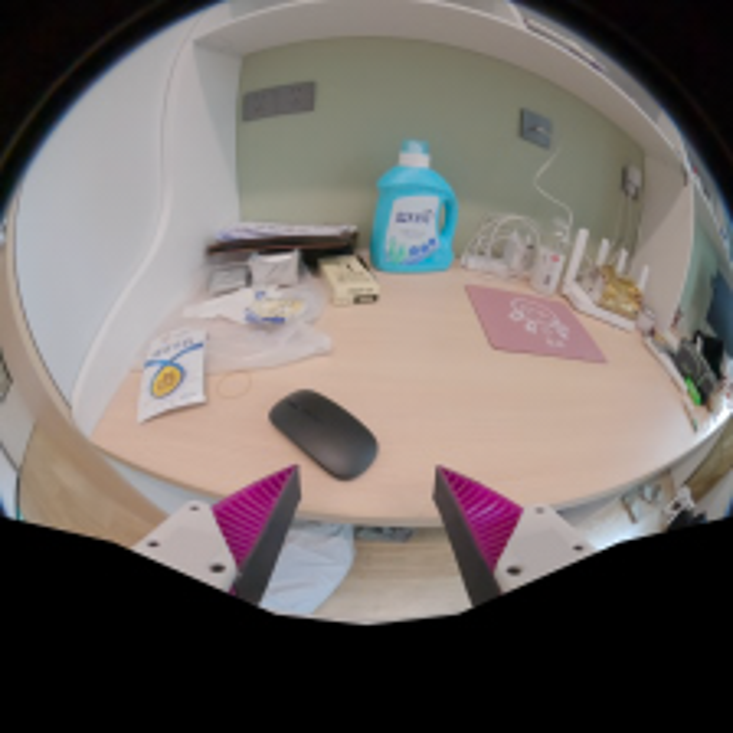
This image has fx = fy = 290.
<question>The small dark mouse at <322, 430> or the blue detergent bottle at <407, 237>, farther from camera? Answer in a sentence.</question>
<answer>The blue detergent bottle is the more distant one.</answer>
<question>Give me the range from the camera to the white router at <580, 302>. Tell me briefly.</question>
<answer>Roughly 49.4cm.</answer>
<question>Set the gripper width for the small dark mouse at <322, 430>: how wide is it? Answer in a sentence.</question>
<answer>That'd be about 5.4cm.</answer>
